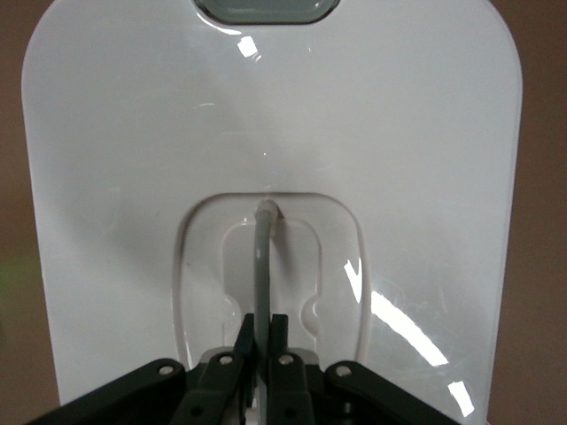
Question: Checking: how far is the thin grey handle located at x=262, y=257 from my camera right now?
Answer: 0.144 m

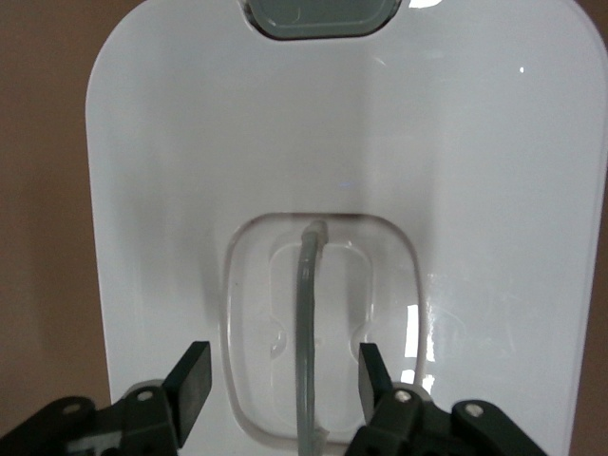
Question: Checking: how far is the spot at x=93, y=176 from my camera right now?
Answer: 0.175 m

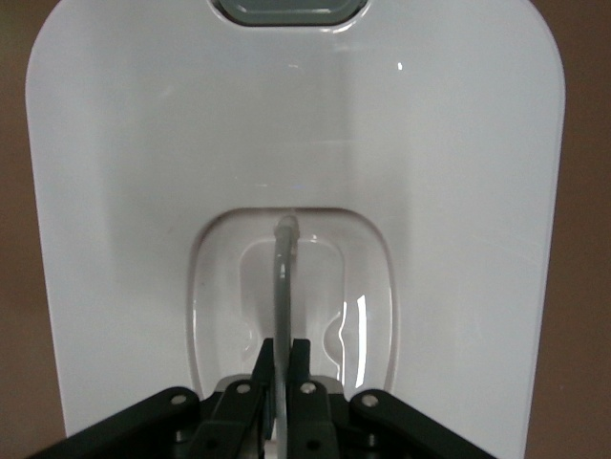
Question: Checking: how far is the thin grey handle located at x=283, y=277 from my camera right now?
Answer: 0.153 m

